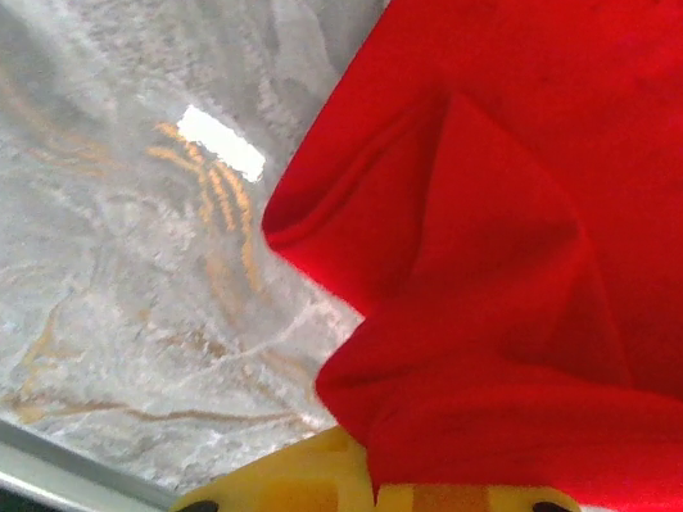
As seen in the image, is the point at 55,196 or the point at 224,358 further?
the point at 224,358

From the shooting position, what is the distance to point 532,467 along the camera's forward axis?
7.1 cm

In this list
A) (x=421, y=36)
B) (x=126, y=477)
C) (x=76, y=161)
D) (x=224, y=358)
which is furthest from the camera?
(x=126, y=477)

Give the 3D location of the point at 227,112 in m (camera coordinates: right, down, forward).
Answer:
(-0.024, -0.030, 0.107)

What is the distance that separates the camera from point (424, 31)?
9.4 centimetres

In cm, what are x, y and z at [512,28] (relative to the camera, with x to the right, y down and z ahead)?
(3.2, -4.2, 9.2)

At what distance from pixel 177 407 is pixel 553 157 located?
0.130 metres

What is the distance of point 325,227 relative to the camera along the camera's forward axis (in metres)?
0.105

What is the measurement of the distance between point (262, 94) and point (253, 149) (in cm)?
1.2

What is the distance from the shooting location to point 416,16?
93 millimetres

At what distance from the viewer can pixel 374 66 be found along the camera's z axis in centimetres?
9.8

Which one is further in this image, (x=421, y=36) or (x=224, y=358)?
(x=224, y=358)

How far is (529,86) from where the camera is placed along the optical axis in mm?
97

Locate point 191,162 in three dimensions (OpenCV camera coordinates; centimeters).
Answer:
(-3.3, -2.1, 11.4)

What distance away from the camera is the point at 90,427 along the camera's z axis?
0.168 meters

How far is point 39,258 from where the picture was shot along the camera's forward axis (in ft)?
0.431

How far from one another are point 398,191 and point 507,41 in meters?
0.035

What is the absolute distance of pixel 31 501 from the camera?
0.202 m

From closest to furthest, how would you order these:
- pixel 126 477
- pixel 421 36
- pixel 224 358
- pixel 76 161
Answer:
pixel 421 36 → pixel 76 161 → pixel 224 358 → pixel 126 477

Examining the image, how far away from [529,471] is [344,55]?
0.080 meters

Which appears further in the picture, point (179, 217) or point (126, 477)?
point (126, 477)

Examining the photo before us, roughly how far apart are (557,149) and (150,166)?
0.089 m

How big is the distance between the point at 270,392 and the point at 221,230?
0.056 metres
